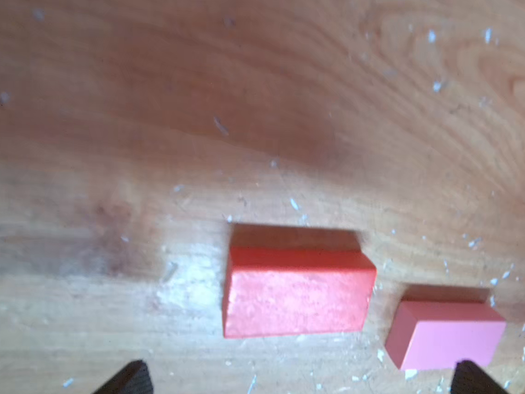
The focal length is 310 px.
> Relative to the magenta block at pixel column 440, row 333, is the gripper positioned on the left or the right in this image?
Left
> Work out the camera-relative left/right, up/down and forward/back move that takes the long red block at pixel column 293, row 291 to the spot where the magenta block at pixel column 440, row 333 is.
Right: 71mm, down: 28mm, forward: 32mm
